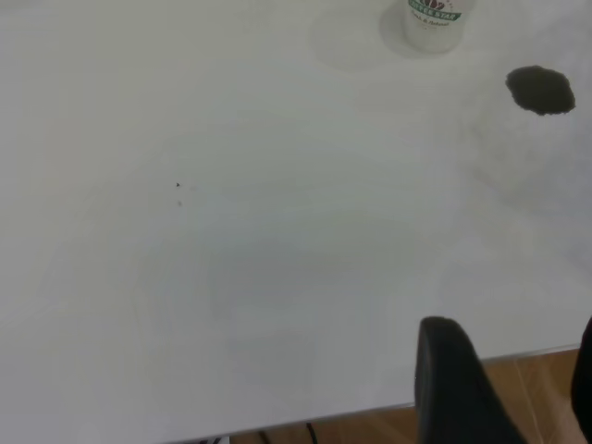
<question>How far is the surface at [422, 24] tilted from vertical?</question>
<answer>8°.</answer>
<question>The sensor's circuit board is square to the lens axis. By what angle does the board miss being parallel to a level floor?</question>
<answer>27°.</answer>
